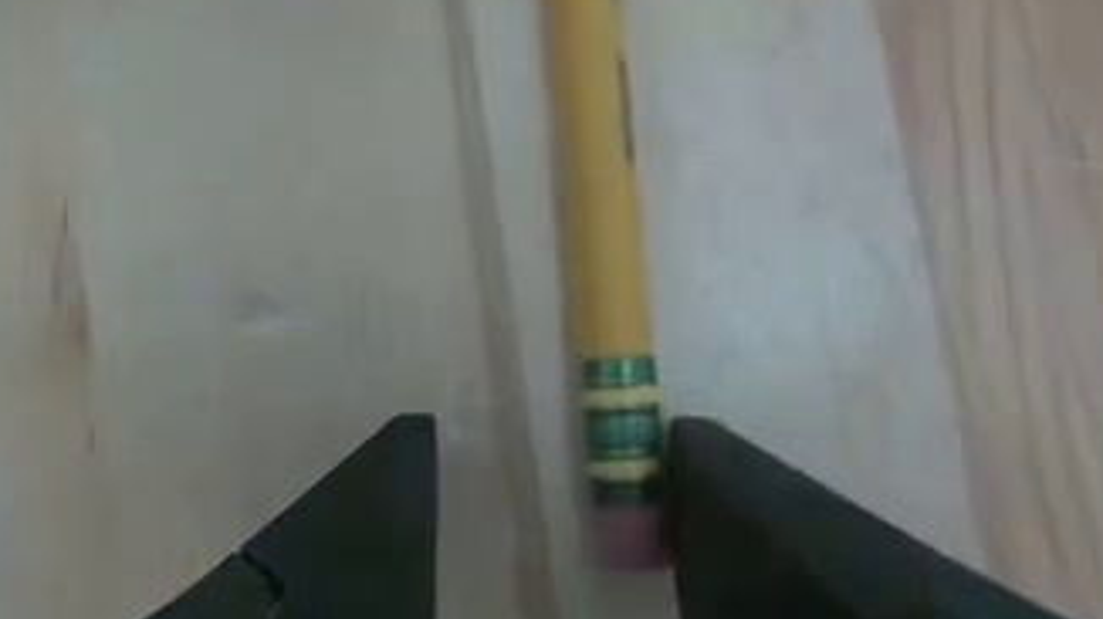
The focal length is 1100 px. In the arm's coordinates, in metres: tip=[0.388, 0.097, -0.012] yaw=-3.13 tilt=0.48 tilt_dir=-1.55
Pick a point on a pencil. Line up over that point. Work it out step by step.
Pencil: at (607, 275)
Spot straight below the gripper: (554, 455)
Error right in the image ≈ 0.005 m
Error up in the image ≈ 0.018 m
Image right, in the arm's axes = (cos(yaw), sin(yaw)) = (cos(-3.13), sin(-3.13)) = (-1.000, -0.012)
Image up, in the arm's axes = (-sin(yaw), cos(yaw)) = (0.012, -1.000)
Move = error right * image right + error up * image up = 0.005 * (-1.000, -0.012) + 0.018 * (0.012, -1.000) = (-0.005, -0.018) m
Target = tip + move = (0.388, 0.097) + (-0.005, -0.018) = (0.383, 0.079) m
Distance to move = sqrt((-0.005)^2 + (-0.018)^2) = 0.019 m
Lined up already (within 0.02 m)? 0.019 < 0.02, so yes
